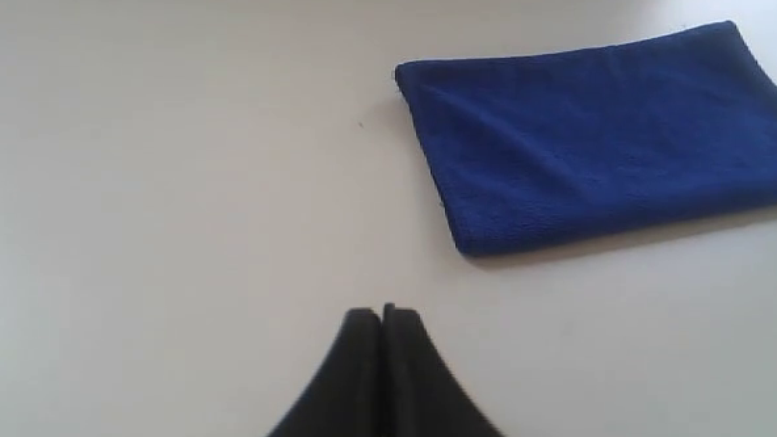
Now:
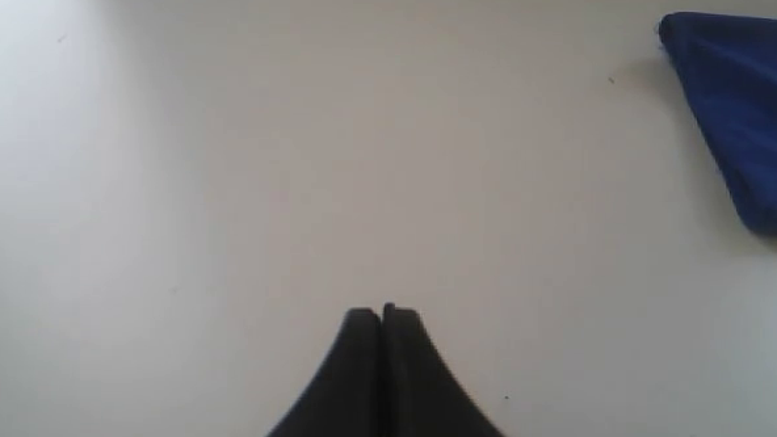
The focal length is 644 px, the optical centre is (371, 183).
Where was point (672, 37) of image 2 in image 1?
[404, 84]
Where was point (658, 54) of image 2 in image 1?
[397, 96]
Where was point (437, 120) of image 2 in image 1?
[218, 185]
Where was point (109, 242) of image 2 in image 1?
out of view
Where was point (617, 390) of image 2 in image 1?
hidden
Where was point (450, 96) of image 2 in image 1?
[228, 158]
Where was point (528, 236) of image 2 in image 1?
[299, 290]
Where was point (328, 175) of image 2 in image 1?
[122, 259]
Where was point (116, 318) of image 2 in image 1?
out of view
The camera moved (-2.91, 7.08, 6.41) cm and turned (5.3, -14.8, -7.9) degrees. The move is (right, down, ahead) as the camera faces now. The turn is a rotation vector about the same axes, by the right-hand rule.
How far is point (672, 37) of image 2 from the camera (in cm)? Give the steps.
Same point in image 1: (404, 84)
Lens distortion: small
Without the rotation = (404, 84) rotated by (-5.3, 14.8, 7.9) degrees = (585, 158)
Parallax in y = 158 - 37 = 121 px
Pixels from centre = 158 - 183 = -25 px
Depth = (focal length × move down - pixels from centre × move ahead) / parallax = (644 × 7.08 - (-25) × 6.41) / 121 = (4559.52 - (-160.25)) / 121 = 4719.77 / 121 = 39.0 cm
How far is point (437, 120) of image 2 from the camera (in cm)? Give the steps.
Same point in image 1: (218, 185)
Lens distortion: small
Without the rotation = (218, 185) rotated by (-5.3, 14.8, 7.9) degrees = (384, 235)
Parallax in y = 235 - 120 = 115 px
Pixels from centre = 235 - 183 = 52 px
Depth = (focal length × move down - pixels from centre × move ahead) / parallax = (644 × 7.08 - 52 × 6.41) / 115 = (4559.52 - 333.32) / 115 = 4226.2 / 115 = 36.7 cm
